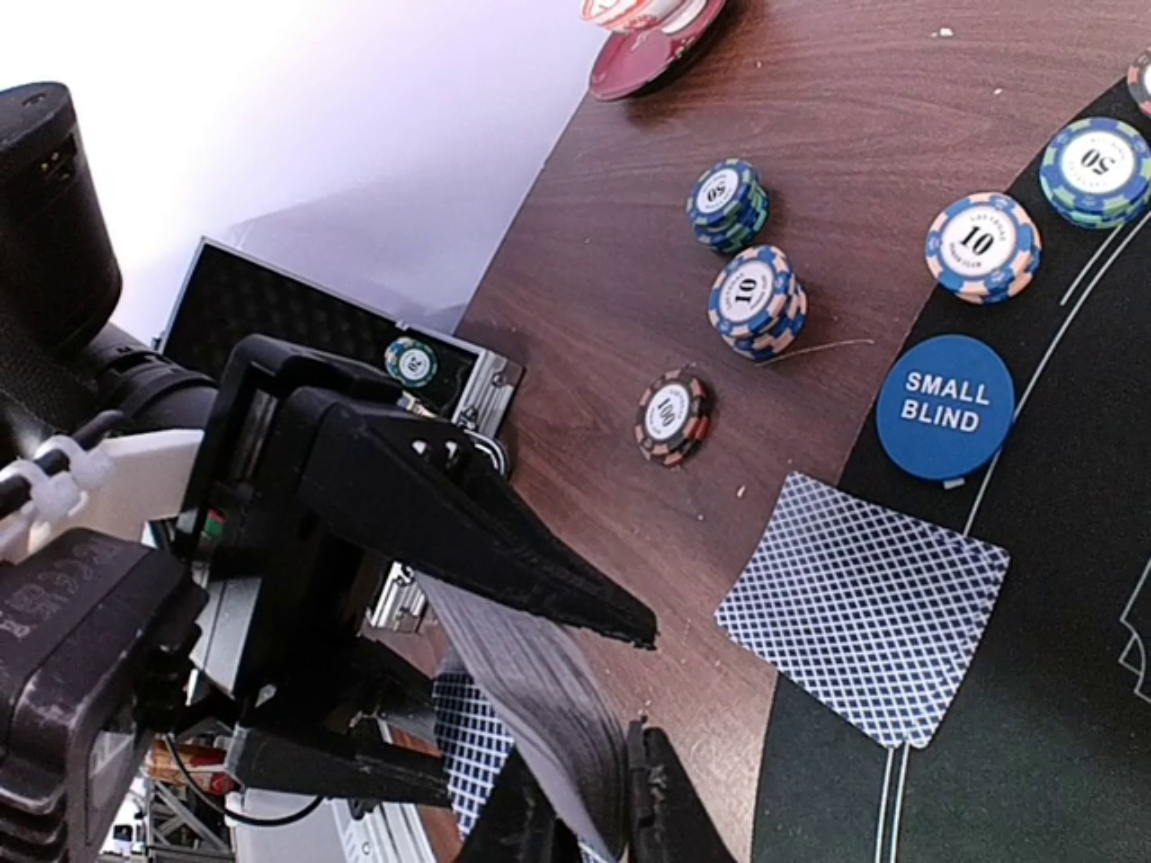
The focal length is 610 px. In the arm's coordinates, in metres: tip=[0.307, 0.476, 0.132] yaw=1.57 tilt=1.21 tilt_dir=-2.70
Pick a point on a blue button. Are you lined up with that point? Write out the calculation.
Blue button: pixel (945, 412)
Going straight down, the gripper lands at: (594, 754)
Offset right in the picture ≈ 0.049 m
Offset up in the picture ≈ 0.091 m
Picture right, in the arm's axes = (cos(yaw), sin(yaw)) = (cos(1.57), sin(1.57)) = (0.001, 1.000)
Picture up, in the arm's axes = (-sin(yaw), cos(yaw)) = (-1.000, 0.001)
Move = offset right × picture right + offset up × picture up = 0.049 × (0.001, 1.000) + 0.091 × (-1.000, 0.001) = (-0.091, 0.049) m
Goal = tip + move = (0.307, 0.476) + (-0.091, 0.049) = (0.216, 0.525) m
Length of the move = √((-0.091)² + 0.049²) = 0.103 m
Lined up (within 0.02 m)? 0.103 ≥ 0.02, so no
